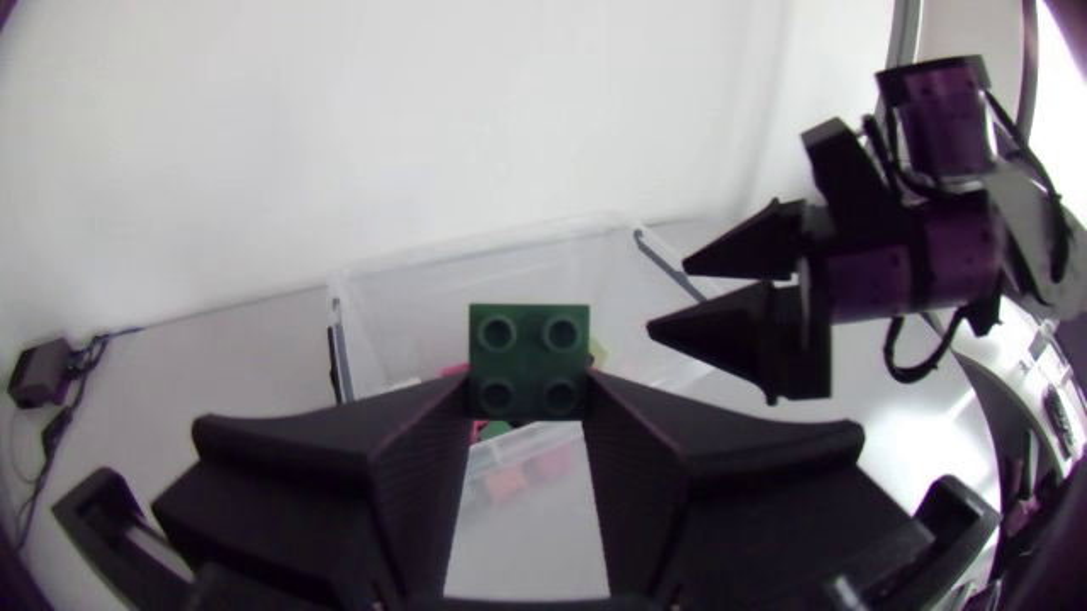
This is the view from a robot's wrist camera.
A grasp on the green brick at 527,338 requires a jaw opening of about 3 centimeters.
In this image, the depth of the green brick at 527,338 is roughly 10 centimeters.
